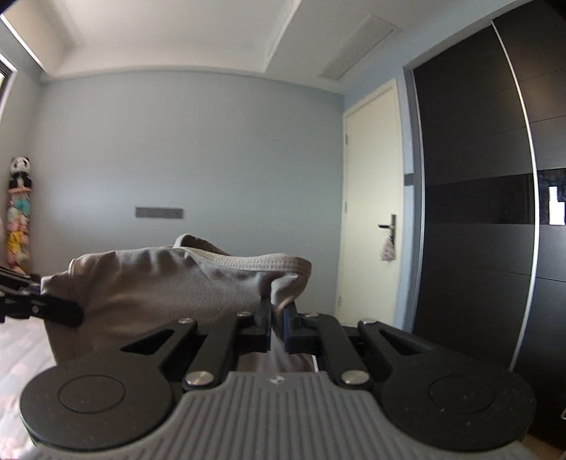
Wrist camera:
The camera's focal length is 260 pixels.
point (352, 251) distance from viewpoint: 2.280 m
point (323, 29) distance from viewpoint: 1.477 m
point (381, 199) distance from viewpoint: 1.891 m
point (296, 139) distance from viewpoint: 2.346 m
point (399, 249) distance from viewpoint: 1.672 m
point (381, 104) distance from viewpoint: 1.855 m
